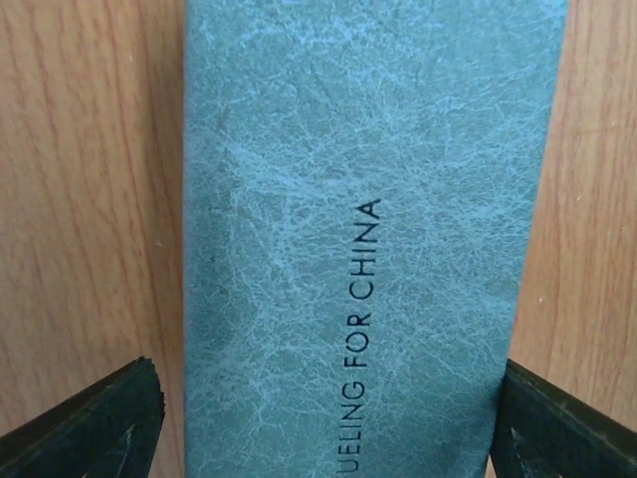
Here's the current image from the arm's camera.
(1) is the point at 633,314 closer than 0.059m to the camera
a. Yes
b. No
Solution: b
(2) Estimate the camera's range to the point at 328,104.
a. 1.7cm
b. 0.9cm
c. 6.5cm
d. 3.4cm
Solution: c
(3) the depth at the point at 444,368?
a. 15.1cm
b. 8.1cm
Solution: b
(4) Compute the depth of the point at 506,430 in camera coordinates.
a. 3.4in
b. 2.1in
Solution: a
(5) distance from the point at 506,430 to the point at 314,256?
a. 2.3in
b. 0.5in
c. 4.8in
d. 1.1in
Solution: a
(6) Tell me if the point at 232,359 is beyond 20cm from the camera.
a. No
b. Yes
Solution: a
